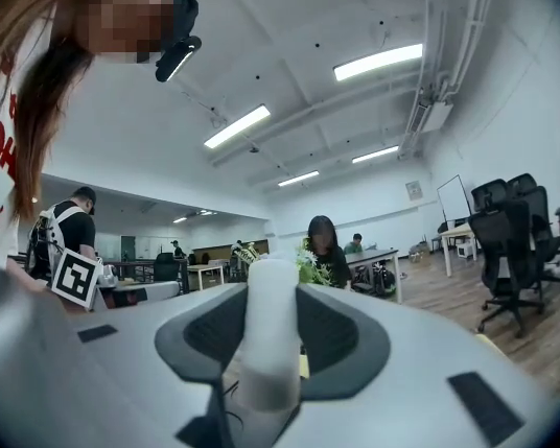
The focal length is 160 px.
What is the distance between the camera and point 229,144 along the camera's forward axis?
3.237 meters

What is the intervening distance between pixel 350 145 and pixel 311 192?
1.981 meters

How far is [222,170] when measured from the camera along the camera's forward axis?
4.026 meters

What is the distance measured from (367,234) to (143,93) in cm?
609.4

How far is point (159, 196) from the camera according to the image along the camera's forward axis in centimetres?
252.2

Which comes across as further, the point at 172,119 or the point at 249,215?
the point at 249,215

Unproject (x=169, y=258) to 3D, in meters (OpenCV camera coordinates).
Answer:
(-1.800, 0.609, 2.252)

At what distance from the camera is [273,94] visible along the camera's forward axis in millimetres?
2181

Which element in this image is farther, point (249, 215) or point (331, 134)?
point (249, 215)

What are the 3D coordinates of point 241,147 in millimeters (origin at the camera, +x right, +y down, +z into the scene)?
(-892, -1785, 3350)

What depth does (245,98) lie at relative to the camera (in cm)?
216.6

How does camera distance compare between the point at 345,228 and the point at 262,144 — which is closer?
the point at 262,144

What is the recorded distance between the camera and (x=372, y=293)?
90.74 inches

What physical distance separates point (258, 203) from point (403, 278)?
14.655 ft

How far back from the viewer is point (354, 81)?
1.955m

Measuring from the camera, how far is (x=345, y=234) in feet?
15.466

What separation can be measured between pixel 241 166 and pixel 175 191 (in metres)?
2.057
